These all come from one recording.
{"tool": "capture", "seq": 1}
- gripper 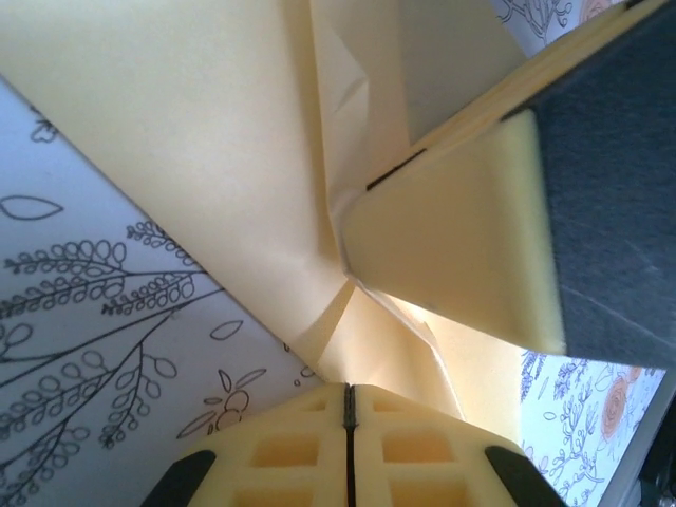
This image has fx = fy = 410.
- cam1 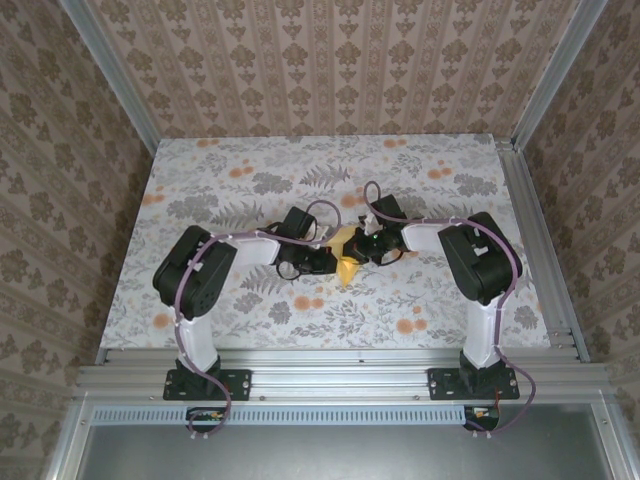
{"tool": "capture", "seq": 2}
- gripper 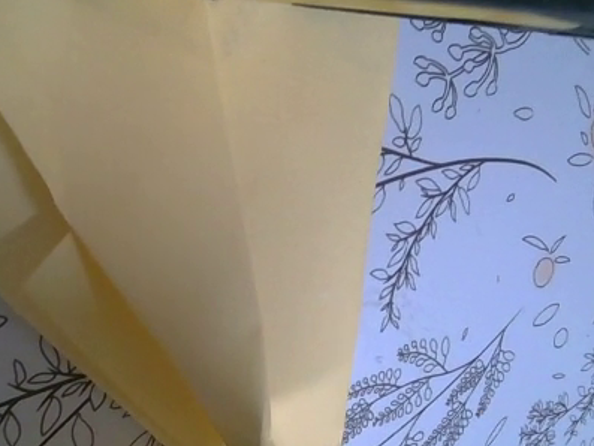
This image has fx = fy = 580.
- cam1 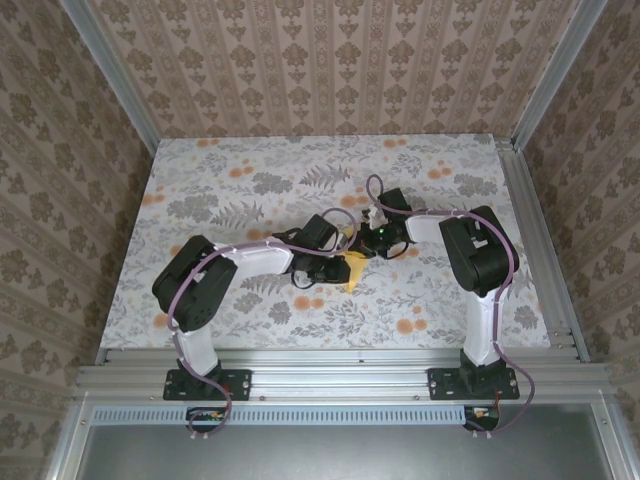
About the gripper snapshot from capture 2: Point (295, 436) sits 11 cm from the camera.
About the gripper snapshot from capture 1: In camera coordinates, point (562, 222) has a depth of 5 cm.
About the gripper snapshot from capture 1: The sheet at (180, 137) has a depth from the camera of 7 cm.
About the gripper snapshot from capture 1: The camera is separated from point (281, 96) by 8 cm.
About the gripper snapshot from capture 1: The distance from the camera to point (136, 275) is 7 cm.
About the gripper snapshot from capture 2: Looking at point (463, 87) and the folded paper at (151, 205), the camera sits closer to the folded paper at (151, 205).
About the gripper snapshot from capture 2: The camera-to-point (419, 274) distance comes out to 13 cm.
